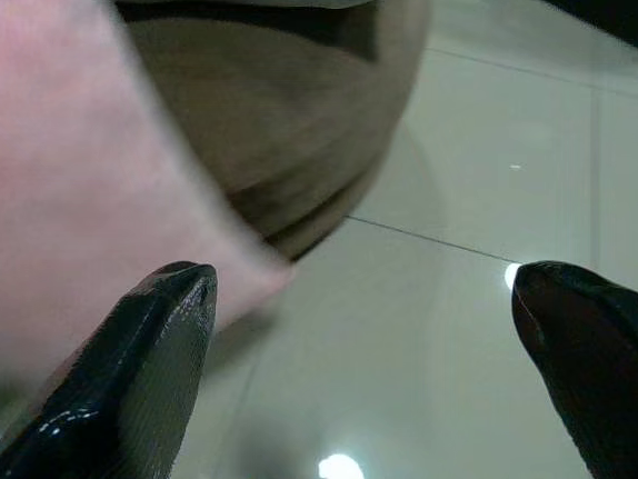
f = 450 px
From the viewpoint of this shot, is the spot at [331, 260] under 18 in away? no
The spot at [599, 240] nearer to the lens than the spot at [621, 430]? no
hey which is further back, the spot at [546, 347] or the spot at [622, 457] the spot at [546, 347]
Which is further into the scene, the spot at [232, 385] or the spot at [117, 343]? the spot at [232, 385]
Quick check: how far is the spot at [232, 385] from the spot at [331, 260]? approx. 11.4 in
